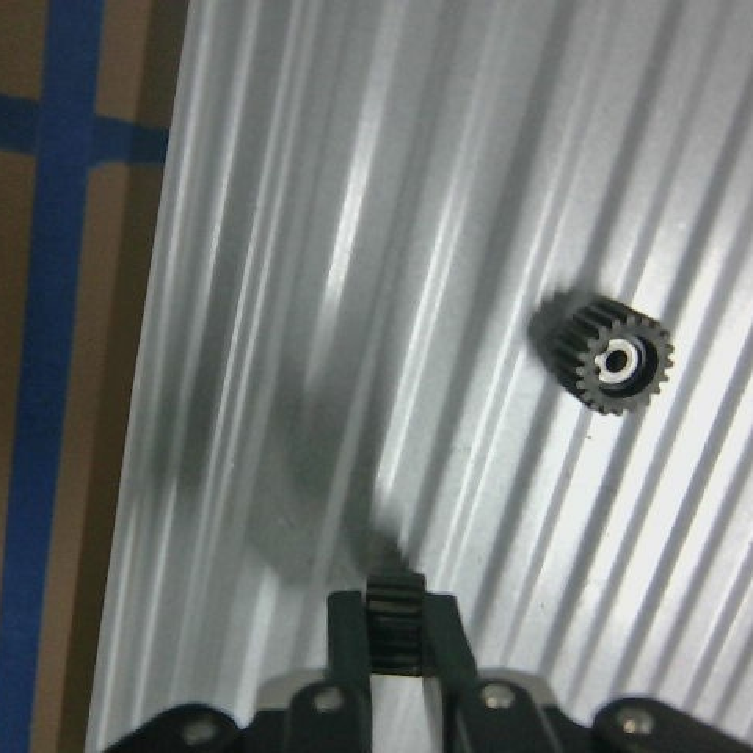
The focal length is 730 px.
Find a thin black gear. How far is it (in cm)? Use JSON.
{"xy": [604, 330], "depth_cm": 14.1}
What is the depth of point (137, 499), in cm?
15.6
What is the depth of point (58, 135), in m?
0.138
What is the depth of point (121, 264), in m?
0.146
